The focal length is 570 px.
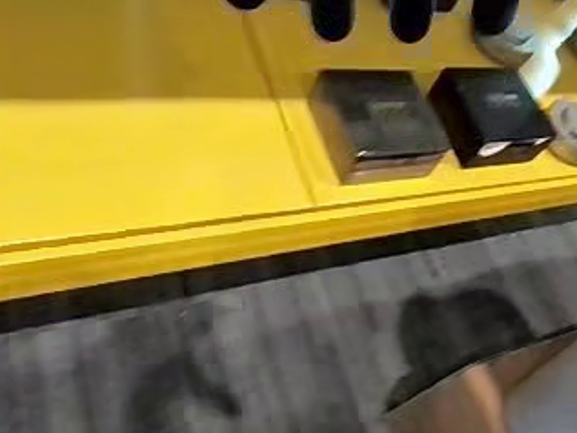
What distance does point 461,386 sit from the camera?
48.0 cm

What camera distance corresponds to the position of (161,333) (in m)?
0.607

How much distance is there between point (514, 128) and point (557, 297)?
37.2 cm

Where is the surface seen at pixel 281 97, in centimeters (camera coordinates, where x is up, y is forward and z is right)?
(11.4, 54.3, -0.6)

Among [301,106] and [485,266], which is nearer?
[301,106]

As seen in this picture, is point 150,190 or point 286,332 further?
point 286,332

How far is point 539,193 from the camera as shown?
1.968 feet

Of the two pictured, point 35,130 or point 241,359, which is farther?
point 241,359

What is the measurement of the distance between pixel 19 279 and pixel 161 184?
0.114 meters

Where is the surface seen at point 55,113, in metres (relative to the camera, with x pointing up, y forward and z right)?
(0.080, 0.464, -0.175)

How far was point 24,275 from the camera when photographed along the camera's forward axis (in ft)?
1.381

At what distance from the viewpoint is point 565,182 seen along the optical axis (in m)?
0.602

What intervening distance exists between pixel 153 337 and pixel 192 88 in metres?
0.254

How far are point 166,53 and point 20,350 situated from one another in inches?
11.75

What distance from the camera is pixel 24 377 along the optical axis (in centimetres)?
55.1

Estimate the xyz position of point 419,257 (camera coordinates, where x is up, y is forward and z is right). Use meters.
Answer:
(-0.057, 0.767, 0.180)

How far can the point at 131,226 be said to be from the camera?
0.437m

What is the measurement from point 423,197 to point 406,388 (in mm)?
248

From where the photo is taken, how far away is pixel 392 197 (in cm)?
52.1

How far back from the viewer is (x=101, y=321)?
0.597 metres

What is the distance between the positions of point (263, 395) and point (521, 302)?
402mm
